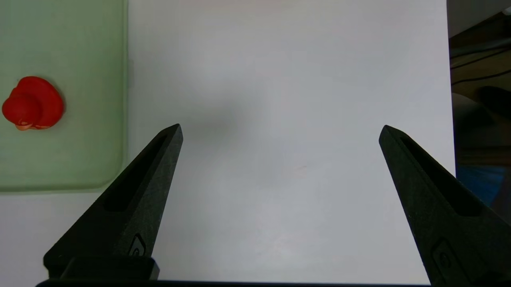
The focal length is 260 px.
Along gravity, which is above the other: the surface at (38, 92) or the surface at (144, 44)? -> It's the surface at (38, 92).
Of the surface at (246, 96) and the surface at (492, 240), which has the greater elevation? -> The surface at (492, 240) is higher.
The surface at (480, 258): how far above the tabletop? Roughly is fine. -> It's 243 mm up.
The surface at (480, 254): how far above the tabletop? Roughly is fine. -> It's 243 mm up.
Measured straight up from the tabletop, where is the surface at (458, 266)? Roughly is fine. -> It's 236 mm up.
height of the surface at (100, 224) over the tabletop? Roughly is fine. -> Its height is 223 mm.
